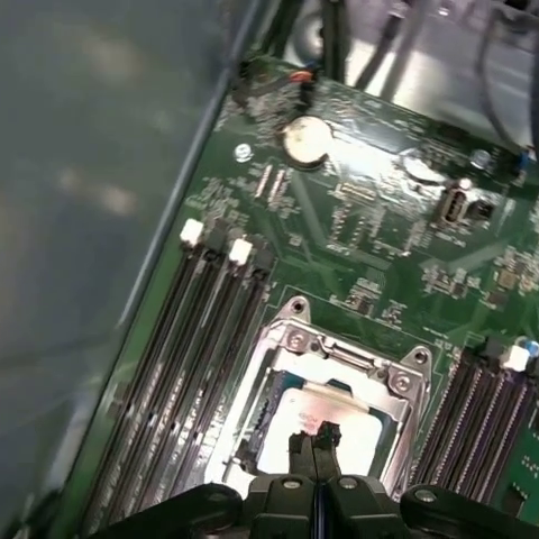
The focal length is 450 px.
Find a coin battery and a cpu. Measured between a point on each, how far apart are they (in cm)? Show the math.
Coin battery: pixel (307, 138), depth ≈ 18.7 cm
Cpu: pixel (356, 421), depth ≈ 18.1 cm
Gap in the image plane ≈ 11.9 cm
Depth gap = 18.7 - 18.1 = 0.6 cm
Distance = √(gap in the image plane² + depth gap²) = √(11.9² + 0.6²) = 11.9 cm
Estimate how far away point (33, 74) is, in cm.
8.4
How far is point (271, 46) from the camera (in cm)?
20.9
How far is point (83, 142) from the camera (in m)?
0.109
